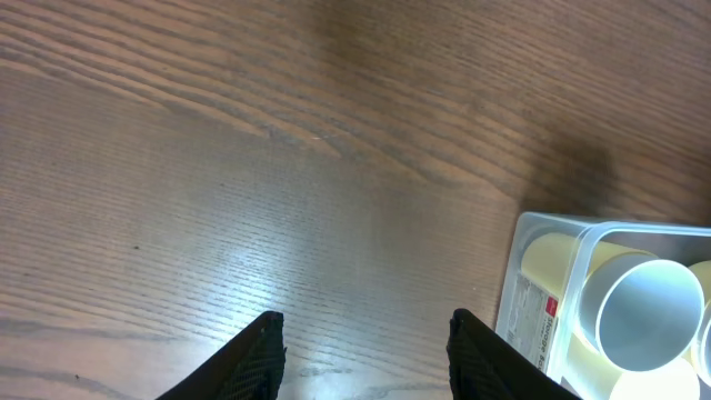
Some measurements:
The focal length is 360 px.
Of the spot at [233, 101] and the spot at [211, 381], the one with the larger depth is the spot at [233, 101].
The distance separating the spot at [211, 381] and the spot at [352, 142] is roughly 24.6 cm.
Measured from the camera, the spot at [389, 126] is 29.4 cm away.
Seen from the camera, the spot at [443, 62] lies at a depth of 29.1 cm.
In camera coordinates, the spot at [352, 142] has a depth of 29.3 cm.
